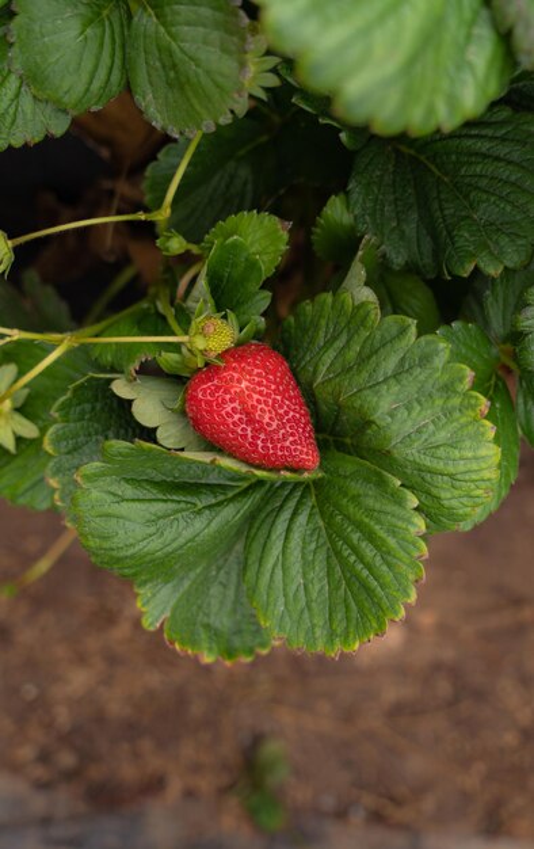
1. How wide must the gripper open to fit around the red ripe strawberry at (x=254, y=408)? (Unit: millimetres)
Approximately 29mm
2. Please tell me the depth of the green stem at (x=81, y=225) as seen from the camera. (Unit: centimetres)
Approximately 43.7cm
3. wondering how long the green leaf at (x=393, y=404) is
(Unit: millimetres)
Approximately 74mm
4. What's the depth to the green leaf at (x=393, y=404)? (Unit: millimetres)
Approximately 401mm
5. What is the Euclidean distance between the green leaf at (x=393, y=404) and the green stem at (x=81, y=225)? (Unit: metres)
Approximately 0.111m
